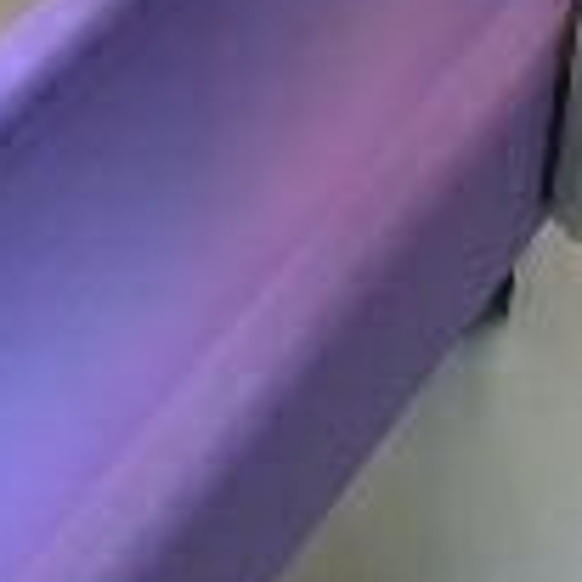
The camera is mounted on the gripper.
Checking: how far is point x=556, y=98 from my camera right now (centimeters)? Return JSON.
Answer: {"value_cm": 12.5}
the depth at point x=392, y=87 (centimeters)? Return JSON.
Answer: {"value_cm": 14.1}
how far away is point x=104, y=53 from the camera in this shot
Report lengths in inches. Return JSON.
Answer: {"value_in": 5.4}
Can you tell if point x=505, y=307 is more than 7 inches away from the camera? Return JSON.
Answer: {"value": true}
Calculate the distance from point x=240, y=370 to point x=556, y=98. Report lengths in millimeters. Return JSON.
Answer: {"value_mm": 56}
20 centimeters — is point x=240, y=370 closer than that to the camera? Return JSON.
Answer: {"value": true}
